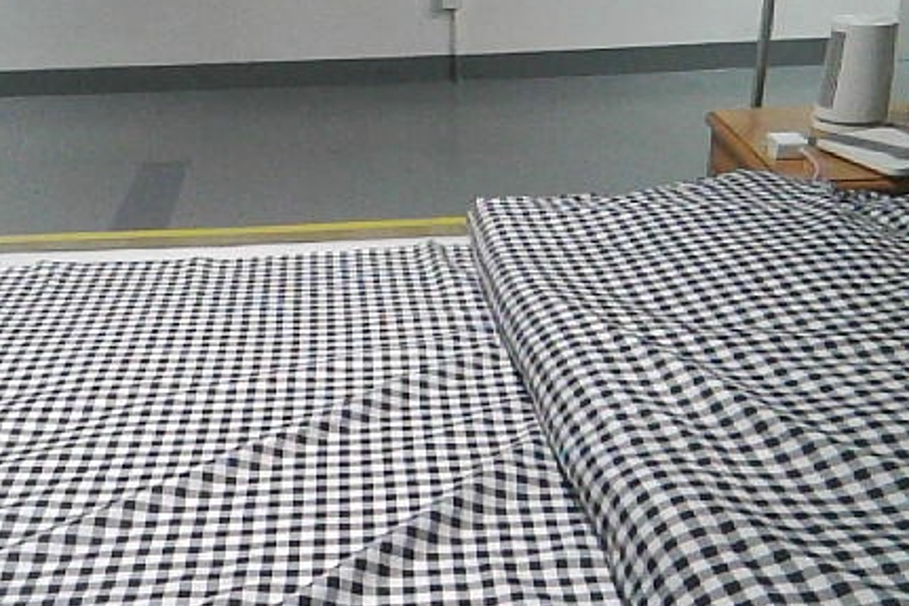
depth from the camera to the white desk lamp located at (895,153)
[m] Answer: approx. 1.8m
